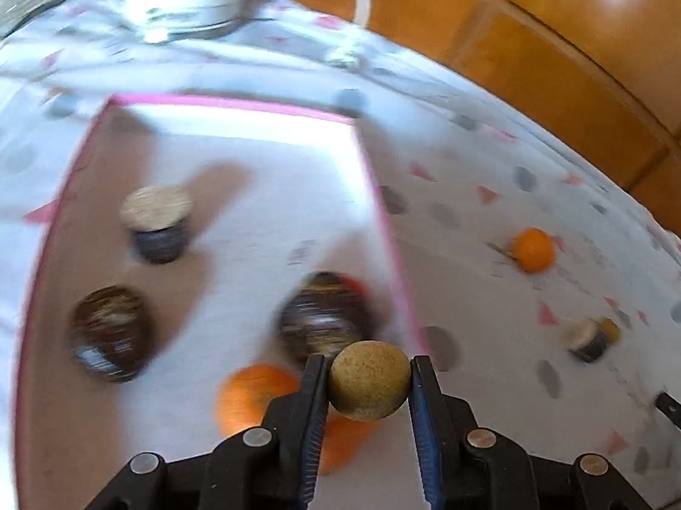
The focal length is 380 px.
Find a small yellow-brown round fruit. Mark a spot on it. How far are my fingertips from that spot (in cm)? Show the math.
Where the fingertips would meet: pixel (365, 365), depth ≈ 13.1 cm
Small yellow-brown round fruit: pixel (371, 371), depth ≈ 10.3 cm
Forward = object depth − fingertip depth = 10.3 − 13.1 = -2.8 cm
Right of the fingertips ≈ 0.2 cm
Down from the fingertips ≈ -0.5 cm
Straight-line distance = √(forward² + right² + down²) = √((-2.8)² + 0.2² + (-0.5)²) = 2.9 cm
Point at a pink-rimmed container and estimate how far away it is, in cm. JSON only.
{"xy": [279, 182], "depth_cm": 24.2}
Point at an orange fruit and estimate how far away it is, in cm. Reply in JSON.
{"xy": [534, 251], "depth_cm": 29.1}
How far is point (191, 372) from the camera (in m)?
0.154
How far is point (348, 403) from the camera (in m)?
0.103
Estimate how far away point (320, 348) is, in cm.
15.6
